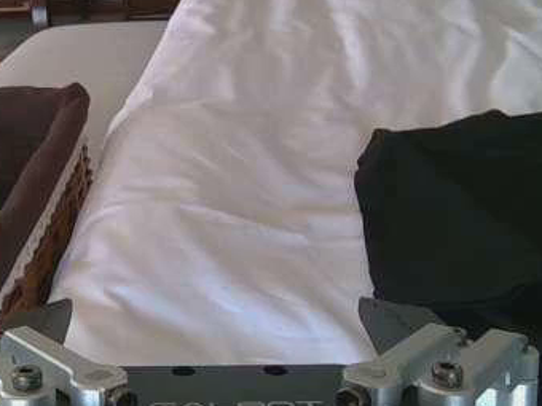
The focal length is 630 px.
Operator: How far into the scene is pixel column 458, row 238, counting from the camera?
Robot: 42.0 cm, roughly.
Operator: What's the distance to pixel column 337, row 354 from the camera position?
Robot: Somewhere near 35.4 cm.
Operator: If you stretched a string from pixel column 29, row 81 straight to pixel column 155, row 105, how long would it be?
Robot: Somewhere around 74.6 cm.
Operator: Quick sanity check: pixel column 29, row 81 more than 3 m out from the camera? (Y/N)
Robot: N
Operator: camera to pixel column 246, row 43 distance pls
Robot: 80.4 cm.
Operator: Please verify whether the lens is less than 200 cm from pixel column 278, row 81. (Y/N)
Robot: Y
